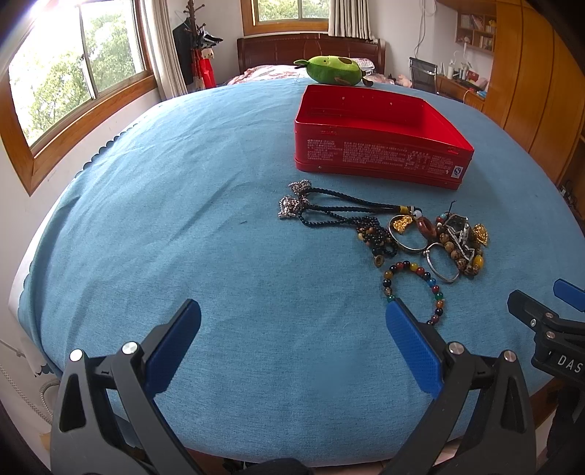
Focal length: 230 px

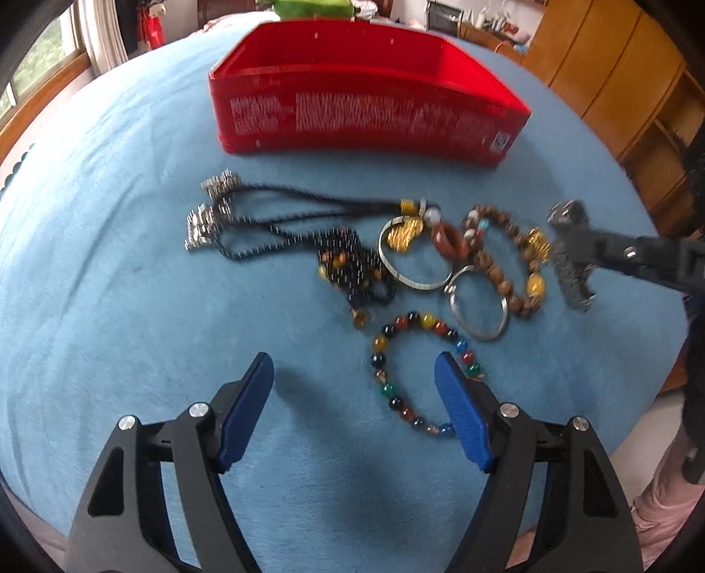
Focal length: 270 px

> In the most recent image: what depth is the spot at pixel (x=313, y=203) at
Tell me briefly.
Estimated at 6.3 inches.
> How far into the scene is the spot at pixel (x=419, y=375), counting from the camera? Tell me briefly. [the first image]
That's 2.6 inches.
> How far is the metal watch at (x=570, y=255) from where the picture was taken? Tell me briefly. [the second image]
Close to 4.0 inches.
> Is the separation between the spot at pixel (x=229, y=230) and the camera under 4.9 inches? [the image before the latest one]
no
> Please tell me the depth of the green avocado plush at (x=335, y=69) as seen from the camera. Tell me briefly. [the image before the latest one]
I'd say 21.5 inches.
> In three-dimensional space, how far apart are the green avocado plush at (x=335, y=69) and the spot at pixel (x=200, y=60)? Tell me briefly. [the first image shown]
It comes to 79.9 inches.
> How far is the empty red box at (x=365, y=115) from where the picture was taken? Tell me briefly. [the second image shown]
Somewhere near 6.2 inches.
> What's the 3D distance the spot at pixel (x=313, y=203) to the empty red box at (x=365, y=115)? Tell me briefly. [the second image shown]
I get 2.9 inches.
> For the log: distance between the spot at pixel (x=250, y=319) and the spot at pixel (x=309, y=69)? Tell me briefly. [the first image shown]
Around 29.2 inches, point to point.
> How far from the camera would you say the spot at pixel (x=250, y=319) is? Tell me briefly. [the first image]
Roughly 6.8 inches.
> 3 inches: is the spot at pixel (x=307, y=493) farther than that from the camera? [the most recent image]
yes
